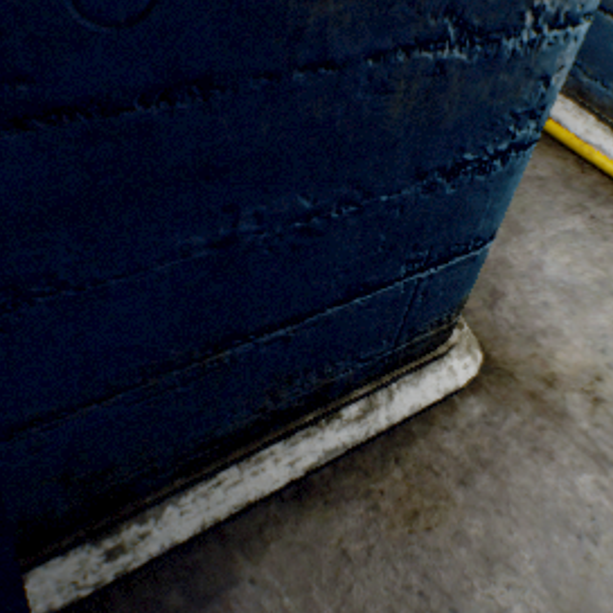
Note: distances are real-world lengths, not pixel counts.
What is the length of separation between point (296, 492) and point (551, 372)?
104 cm

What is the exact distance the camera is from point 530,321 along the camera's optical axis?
267 centimetres

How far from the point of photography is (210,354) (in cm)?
154

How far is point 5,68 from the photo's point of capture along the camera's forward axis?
88cm

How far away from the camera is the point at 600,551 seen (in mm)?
2050

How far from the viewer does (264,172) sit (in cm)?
125

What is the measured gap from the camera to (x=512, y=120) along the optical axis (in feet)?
5.25

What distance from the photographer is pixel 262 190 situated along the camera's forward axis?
4.20 feet

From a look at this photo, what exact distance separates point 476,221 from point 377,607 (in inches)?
40.1

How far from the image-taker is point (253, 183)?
125 centimetres

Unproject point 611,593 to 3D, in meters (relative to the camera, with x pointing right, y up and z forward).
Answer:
(0.85, -0.79, 1.97)

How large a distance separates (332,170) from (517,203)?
6.74 feet

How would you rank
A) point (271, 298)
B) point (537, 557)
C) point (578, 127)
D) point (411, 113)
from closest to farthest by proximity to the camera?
point (411, 113)
point (271, 298)
point (537, 557)
point (578, 127)

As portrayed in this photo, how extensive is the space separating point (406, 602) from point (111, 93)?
147cm

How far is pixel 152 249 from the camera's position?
4.02ft

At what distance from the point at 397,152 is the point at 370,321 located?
0.56 meters

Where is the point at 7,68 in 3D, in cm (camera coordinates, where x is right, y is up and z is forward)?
(-35, 28, 88)

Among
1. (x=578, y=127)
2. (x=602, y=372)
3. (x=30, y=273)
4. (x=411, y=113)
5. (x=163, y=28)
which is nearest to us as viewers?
(x=163, y=28)

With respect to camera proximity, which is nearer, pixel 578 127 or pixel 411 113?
pixel 411 113

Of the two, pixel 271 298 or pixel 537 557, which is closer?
pixel 271 298

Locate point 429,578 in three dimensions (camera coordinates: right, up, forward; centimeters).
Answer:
(33, -72, 193)

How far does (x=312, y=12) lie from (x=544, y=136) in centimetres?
289

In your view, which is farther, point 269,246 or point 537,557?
point 537,557
